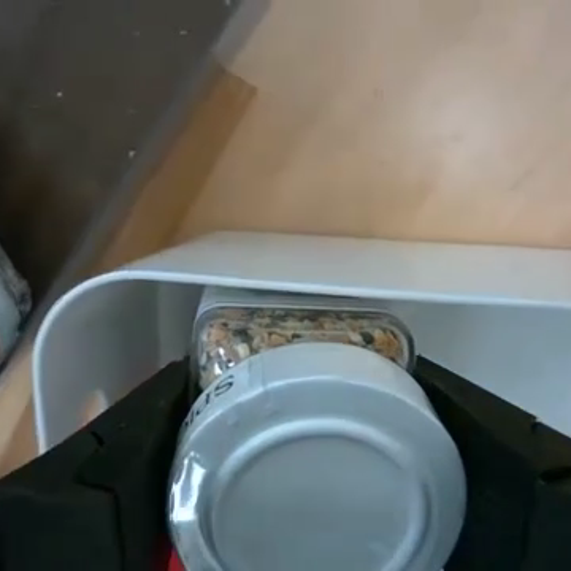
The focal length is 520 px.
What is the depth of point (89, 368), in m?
0.132
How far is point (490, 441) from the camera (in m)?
0.070
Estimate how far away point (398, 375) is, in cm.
7.8
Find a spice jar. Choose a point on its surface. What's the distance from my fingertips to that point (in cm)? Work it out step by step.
Where the fingertips would meet: at (293, 380), depth: about 11.0 cm
Spice jar: at (249, 322), depth: about 9.5 cm
Forward = object depth - fingertip depth = 9.5 - 11.0 = -1.5 cm
Right of the fingertips: about -0.9 cm
Down from the fingertips: about -1.3 cm
Distance = sqrt(forward^2 + right^2 + down^2) = sqrt((-1.5)^2 + (-0.9)^2 + (-1.3)^2) = 2.2 cm
